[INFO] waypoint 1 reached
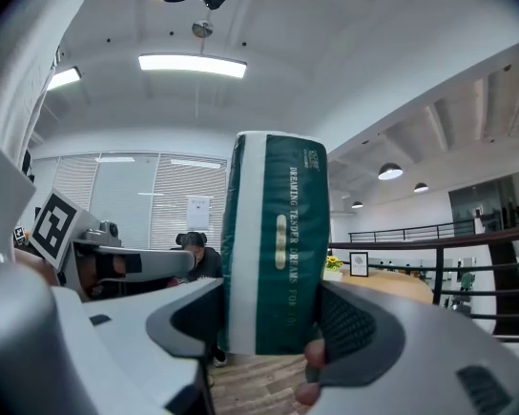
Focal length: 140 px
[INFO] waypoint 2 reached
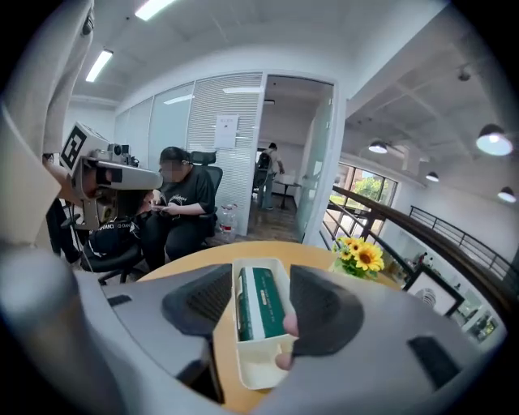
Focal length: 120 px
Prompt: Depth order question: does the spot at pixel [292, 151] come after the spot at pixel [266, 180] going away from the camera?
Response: Yes

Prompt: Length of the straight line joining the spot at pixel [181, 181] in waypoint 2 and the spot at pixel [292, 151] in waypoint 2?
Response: Roughly 3.48 m

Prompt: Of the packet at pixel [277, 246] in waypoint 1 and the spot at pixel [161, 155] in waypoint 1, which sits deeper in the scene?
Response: The spot at pixel [161, 155] in waypoint 1

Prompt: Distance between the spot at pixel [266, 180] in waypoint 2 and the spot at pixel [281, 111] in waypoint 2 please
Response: Roughly 2.33 m

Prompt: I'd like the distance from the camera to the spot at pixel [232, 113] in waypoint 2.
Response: Roughly 1.27 m

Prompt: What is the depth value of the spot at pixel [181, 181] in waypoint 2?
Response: Roughly 0.79 m

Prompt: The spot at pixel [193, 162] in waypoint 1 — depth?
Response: Roughly 1.98 m

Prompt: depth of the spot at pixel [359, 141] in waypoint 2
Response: Roughly 2.93 m

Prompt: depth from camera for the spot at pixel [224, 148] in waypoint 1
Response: Roughly 2.17 m

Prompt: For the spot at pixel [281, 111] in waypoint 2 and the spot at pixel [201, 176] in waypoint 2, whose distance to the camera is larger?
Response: The spot at pixel [281, 111] in waypoint 2

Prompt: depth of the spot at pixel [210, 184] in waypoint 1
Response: Roughly 2.01 m

